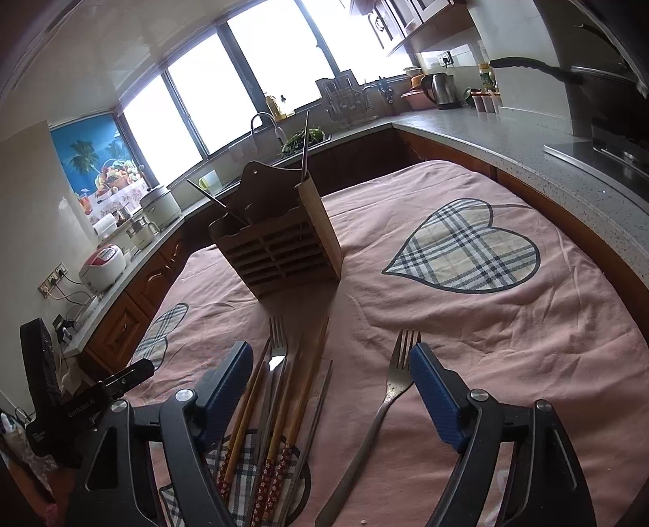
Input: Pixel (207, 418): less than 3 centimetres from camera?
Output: no
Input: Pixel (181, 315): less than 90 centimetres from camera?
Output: yes
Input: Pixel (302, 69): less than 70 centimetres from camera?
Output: no
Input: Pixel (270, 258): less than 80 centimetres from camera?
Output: yes
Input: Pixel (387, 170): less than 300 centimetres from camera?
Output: yes
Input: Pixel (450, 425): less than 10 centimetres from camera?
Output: yes
